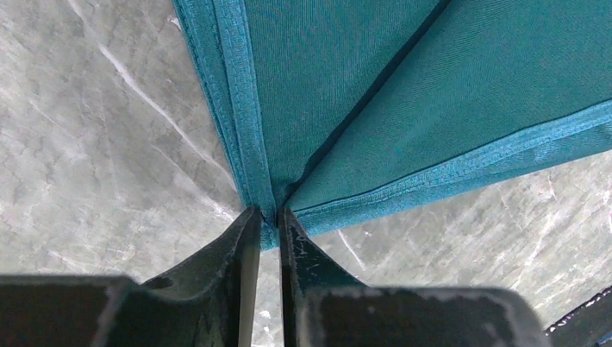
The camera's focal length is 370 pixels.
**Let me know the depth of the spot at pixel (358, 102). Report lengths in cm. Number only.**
13.7

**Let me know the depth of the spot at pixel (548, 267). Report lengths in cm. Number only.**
23.9

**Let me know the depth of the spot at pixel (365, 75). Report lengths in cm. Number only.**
13.2

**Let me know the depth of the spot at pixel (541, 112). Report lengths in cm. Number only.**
16.2

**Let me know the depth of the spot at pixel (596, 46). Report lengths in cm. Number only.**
15.2

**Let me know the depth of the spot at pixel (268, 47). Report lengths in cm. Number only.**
11.8

